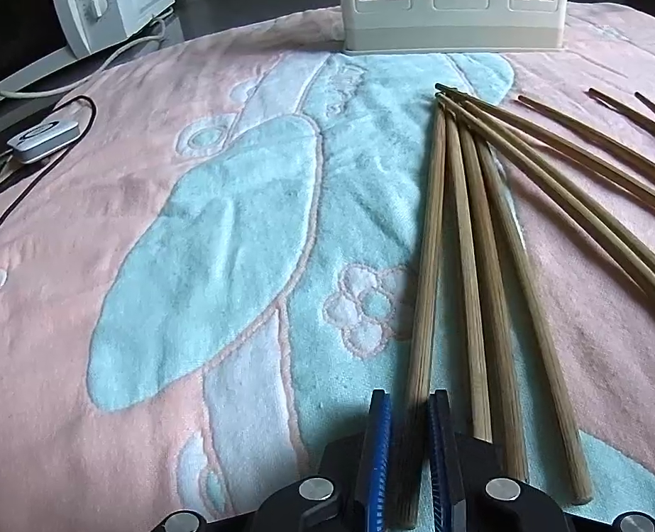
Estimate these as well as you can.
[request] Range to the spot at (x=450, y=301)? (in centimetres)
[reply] 15.1 cm
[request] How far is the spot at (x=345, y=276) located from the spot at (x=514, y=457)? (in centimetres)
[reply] 9.1 cm
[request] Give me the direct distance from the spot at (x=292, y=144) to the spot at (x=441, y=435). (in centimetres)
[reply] 19.0 cm
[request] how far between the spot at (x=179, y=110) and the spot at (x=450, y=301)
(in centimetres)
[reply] 26.6 cm
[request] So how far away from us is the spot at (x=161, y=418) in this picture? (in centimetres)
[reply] 13.8 cm
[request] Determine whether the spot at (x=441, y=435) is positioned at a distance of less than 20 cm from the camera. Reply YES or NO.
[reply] YES
